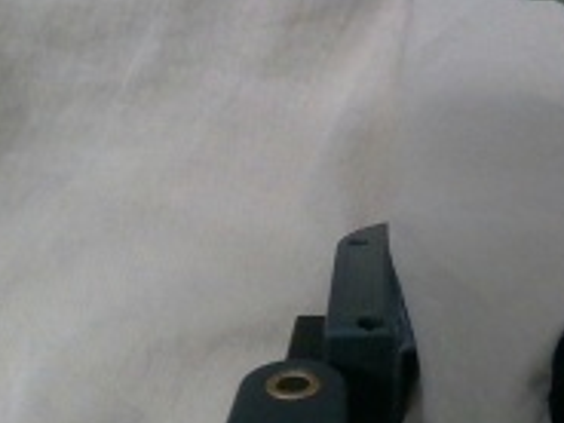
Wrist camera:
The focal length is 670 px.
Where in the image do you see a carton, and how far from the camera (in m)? I can't spot any carton.
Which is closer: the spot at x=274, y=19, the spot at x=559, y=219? the spot at x=559, y=219
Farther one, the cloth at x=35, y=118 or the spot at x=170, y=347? the cloth at x=35, y=118
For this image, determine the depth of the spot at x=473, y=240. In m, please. around 0.074 m
